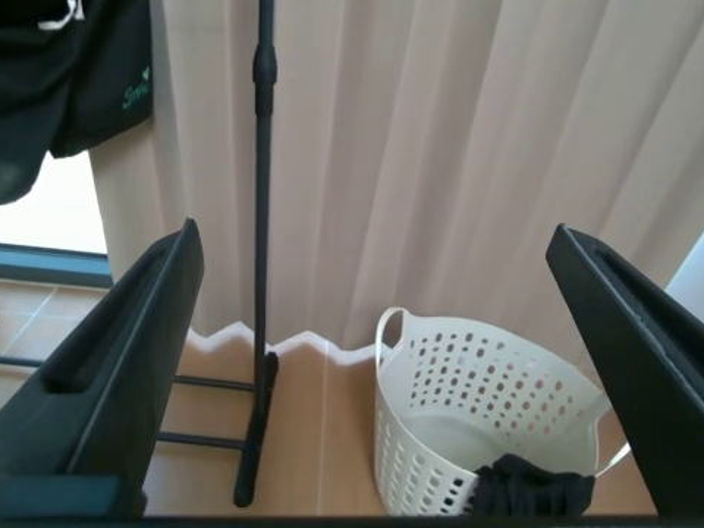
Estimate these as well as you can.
Operator: What's the z-distance of pixel (305,213) from the camera? A rough figure will do. Reply in plain English.
Robot: The camera is 1116 millimetres from pixel (305,213).
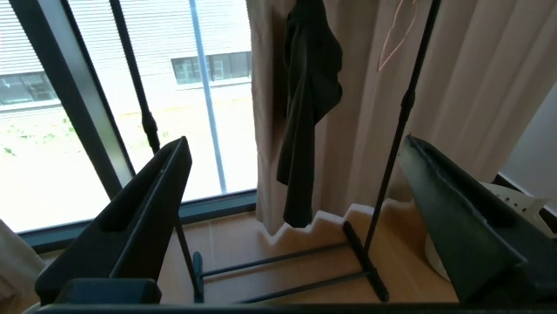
Operator: What's the z-distance of pixel (100,55) from the camera? A rough figure will do. Reply in plain English.
Robot: The camera is 1022 millimetres from pixel (100,55).
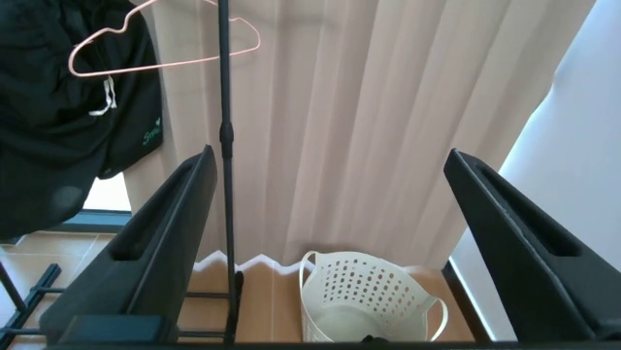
Operator: What's the z-distance of pixel (350,219) from the camera? A rough figure will do. Reply in plain English.
Robot: The camera is 1317 millimetres from pixel (350,219).
